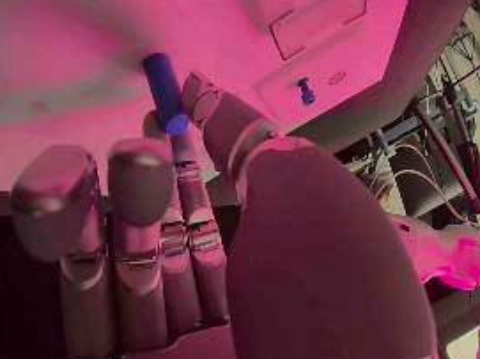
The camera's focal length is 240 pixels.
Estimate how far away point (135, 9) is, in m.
0.102
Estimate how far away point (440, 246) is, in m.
0.380
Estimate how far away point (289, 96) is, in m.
0.245
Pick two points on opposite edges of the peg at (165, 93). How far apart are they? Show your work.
True size: about 4.7 cm
Edges: (153, 53), (178, 133)
Apparent size = sqrt((178 - 153)^2 + (133 - 53)^2) = 84 px
